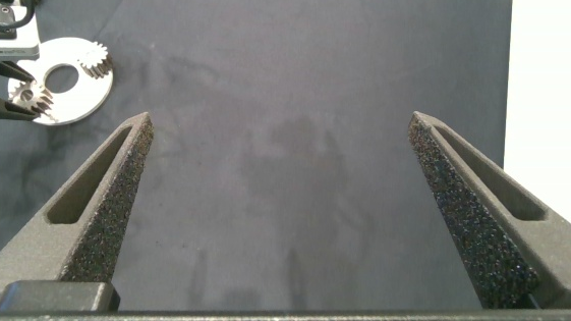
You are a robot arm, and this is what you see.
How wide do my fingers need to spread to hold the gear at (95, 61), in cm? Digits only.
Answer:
3.9
